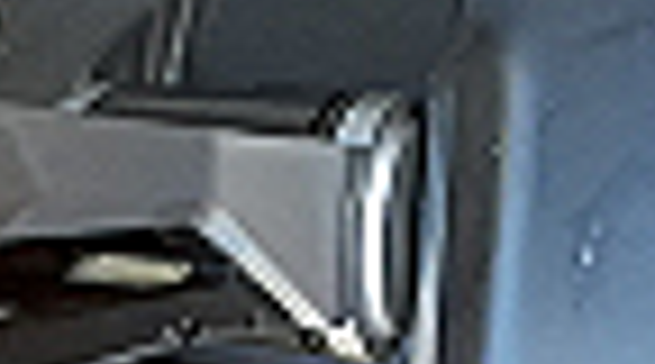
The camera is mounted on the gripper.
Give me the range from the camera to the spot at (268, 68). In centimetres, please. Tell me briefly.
Seen from the camera, the spot at (268, 68) lies at a depth of 49.2 cm.
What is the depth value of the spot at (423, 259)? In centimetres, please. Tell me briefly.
In this image, the depth of the spot at (423, 259) is roughly 39.4 cm.
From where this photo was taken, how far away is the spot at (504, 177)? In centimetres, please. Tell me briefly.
The spot at (504, 177) sits 39.6 cm from the camera.
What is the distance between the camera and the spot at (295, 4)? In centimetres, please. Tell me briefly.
The spot at (295, 4) has a depth from the camera of 49.1 cm.
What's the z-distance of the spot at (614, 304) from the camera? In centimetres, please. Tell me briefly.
The depth of the spot at (614, 304) is 37.3 cm.
